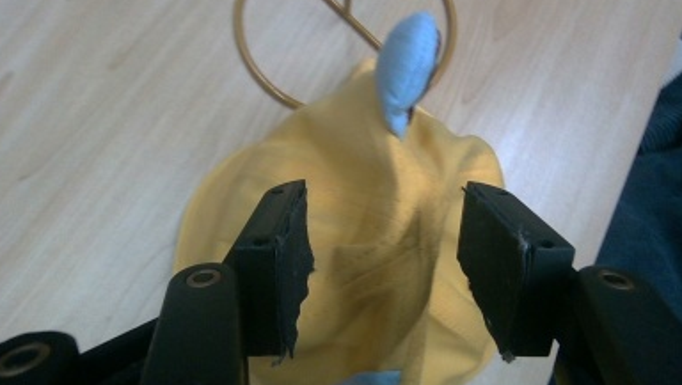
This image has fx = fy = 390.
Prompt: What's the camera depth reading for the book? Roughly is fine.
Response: not in this picture

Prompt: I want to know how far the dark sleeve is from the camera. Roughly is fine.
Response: 30 centimetres

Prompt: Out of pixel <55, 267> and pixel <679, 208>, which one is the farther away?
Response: pixel <679, 208>

